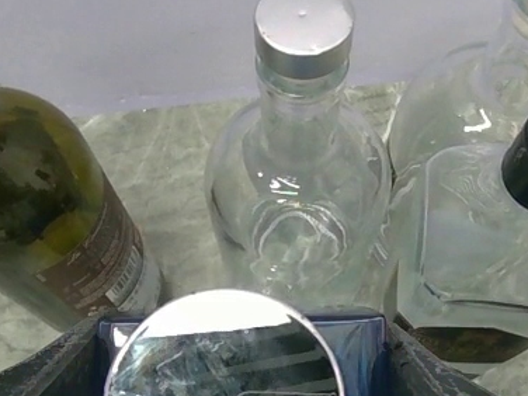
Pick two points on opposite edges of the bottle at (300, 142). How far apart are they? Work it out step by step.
Physical size ≈ 7.8 cm
Endpoints: (226, 125), (388, 163)
Size in the image = √((388 − 226)² + (163 − 125)²) = 166 px
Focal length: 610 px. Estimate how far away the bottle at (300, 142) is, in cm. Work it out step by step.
Depth = focal length × physical size / size in the image = 610 × 7.8 / 166 = 28.7 cm
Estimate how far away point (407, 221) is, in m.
0.25
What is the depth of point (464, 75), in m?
0.28
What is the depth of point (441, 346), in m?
0.27
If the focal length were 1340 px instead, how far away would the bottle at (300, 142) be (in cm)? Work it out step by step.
Depth = focal length × physical size / size in the image = 1340 × 7.8 / 166 = 63.0 cm
